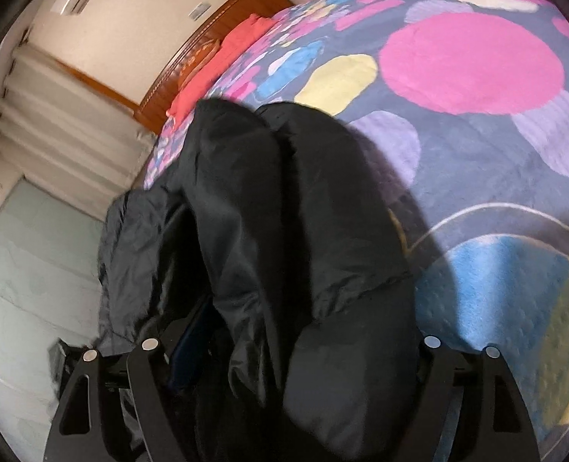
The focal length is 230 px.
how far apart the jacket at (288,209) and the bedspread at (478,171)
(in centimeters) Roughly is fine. 9 cm
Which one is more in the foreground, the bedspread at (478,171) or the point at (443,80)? the bedspread at (478,171)
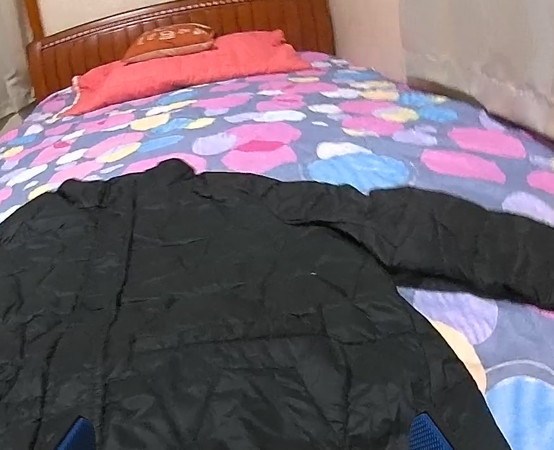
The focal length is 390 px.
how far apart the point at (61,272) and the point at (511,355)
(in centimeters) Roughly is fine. 41 cm
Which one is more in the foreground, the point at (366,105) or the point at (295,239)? the point at (295,239)
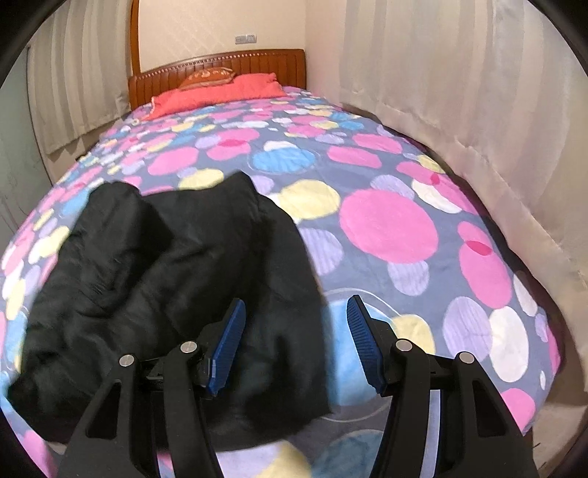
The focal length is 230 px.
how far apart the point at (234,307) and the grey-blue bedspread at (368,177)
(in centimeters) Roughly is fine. 39 cm
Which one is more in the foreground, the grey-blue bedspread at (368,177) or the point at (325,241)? the point at (325,241)
